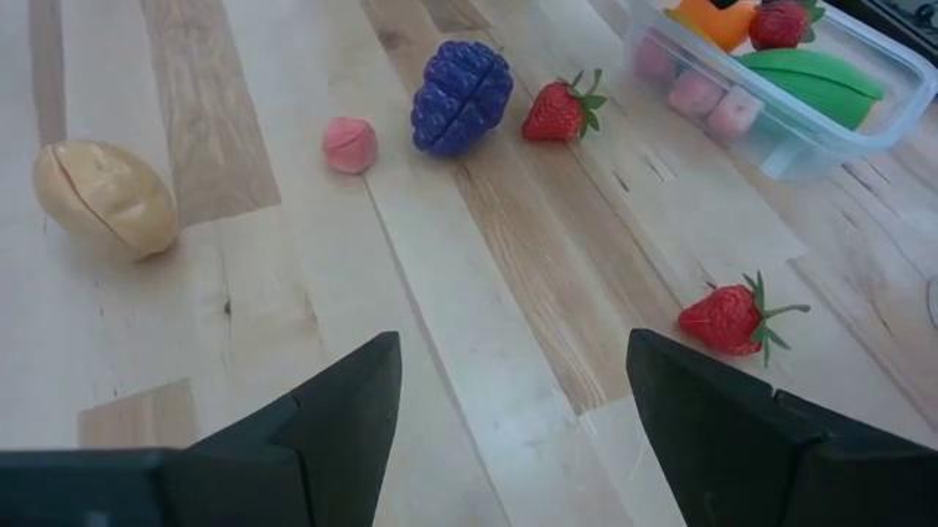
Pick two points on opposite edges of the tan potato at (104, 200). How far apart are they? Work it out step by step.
Physical span ≈ 3.9 cm
Opposite edges: (82, 239), (131, 154)
Span in pixels = √((131 − 82)² + (239 − 154)²) = 98 px
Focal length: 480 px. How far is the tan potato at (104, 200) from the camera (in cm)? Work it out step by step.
Depth = focal length × physical span ÷ span in pixels = 480 × 3.9 ÷ 98 = 19.1 cm
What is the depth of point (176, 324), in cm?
19.7
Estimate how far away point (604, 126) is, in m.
0.300
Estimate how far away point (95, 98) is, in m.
0.255
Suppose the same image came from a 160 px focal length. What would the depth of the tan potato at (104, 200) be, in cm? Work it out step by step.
Depth = focal length × physical span ÷ span in pixels = 160 × 3.9 ÷ 98 = 6.4 cm
